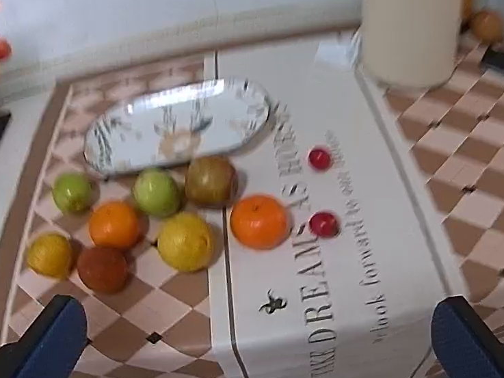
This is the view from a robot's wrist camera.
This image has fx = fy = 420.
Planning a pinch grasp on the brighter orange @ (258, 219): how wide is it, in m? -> Probably around 0.07 m.
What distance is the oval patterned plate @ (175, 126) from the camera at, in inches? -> About 24 in.
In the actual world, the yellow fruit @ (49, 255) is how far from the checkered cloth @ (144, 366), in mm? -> Close to 173 mm.
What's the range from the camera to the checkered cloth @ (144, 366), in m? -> I'd say 0.42 m.
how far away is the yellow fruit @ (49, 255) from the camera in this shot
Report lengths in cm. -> Somewhere near 46 cm.
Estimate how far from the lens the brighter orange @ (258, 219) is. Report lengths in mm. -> The camera is 452 mm from the brighter orange @ (258, 219).
